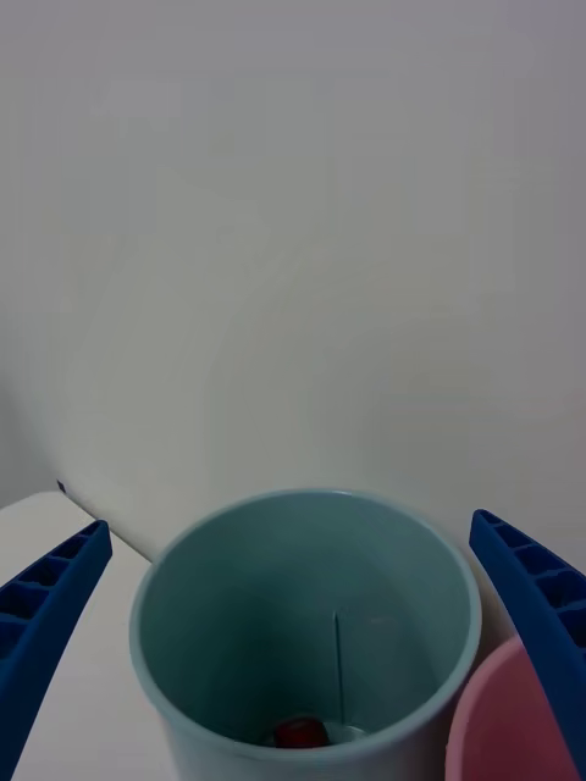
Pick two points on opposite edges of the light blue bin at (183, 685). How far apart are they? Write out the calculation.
Actual size ≈ 15.3 cm
Edge pixels: (130, 635), (480, 635)
Size in pixels = 480 - 130 = 350 px
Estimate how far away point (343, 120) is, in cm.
23.6
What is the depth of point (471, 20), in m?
0.186
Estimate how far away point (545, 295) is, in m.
0.200
